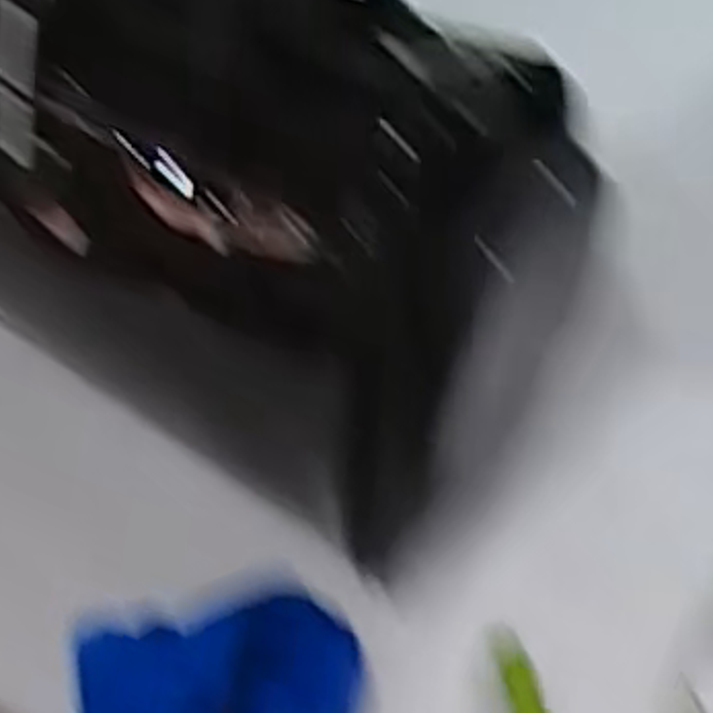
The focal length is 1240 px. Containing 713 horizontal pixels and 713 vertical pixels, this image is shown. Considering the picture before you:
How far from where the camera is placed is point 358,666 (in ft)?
2.23

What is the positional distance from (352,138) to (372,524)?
22.8 centimetres

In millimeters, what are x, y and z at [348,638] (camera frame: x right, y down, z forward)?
(-5, 154, 680)

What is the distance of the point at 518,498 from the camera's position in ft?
2.49

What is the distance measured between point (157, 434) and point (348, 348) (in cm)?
17.2

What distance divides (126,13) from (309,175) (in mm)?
135

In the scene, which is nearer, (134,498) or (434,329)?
(434,329)

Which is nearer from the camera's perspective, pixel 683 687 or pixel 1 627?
pixel 683 687

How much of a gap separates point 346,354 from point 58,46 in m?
0.22

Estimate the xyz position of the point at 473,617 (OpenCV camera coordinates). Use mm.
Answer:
(66, 147, 705)

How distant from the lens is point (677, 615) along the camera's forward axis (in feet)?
2.25

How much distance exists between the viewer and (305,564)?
2.396 ft

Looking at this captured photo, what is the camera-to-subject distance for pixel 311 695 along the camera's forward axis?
2.136 feet

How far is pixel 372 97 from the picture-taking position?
0.59 metres

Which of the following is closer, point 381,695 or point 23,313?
point 381,695

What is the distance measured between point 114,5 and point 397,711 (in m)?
0.41

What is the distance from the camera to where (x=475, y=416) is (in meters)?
0.78

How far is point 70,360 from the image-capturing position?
0.78 m

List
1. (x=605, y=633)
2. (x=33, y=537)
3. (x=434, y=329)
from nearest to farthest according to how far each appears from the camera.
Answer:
(x=434, y=329)
(x=605, y=633)
(x=33, y=537)

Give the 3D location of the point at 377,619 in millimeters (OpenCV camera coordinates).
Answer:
(12, 150, 709)

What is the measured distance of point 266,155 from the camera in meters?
0.65

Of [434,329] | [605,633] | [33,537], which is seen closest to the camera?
[434,329]

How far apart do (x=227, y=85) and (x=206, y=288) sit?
11.1 cm
